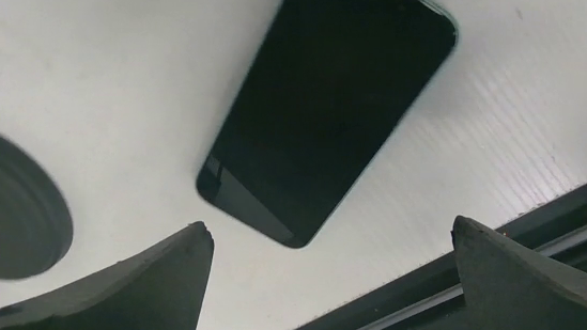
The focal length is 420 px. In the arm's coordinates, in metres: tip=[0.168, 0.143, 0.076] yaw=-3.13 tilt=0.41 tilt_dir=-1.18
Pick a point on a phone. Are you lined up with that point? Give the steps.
Phone: pixel (354, 45)
Spot straight below the gripper: (353, 155)
Offset right in the picture ≈ 0.001 m
Offset up in the picture ≈ 0.052 m
Picture right, in the arm's axes = (cos(yaw), sin(yaw)) = (cos(-3.13), sin(-3.13)) = (-1.000, -0.012)
Picture up, in the arm's axes = (-sin(yaw), cos(yaw)) = (0.012, -1.000)
Move = offset right · picture right + offset up · picture up = 0.001 · (-1.000, -0.012) + 0.052 · (0.012, -1.000) = (0.000, -0.052) m
Target = tip + move = (0.168, 0.143) + (0.000, -0.052) = (0.168, 0.091) m
Distance to move = √(0.000² + (-0.052)²) = 0.052 m
Lined up (within 0.02 m)? 0.052 ≥ 0.02, so no
